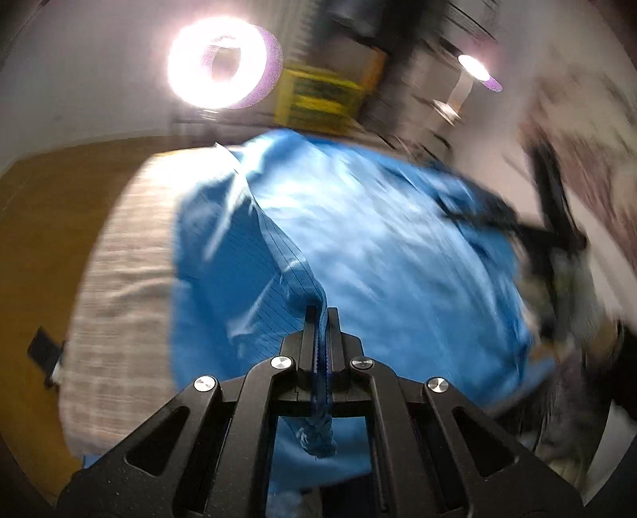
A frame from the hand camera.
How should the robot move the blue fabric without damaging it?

Grip it gently and pull slowly so that it doesn't snag or tear.

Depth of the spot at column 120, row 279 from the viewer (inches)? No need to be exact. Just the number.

10

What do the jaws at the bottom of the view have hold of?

They are pinching a fold of blue fabric.

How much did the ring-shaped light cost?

The photo can't tell me that.

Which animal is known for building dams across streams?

Beavers are known for building dams across streams.

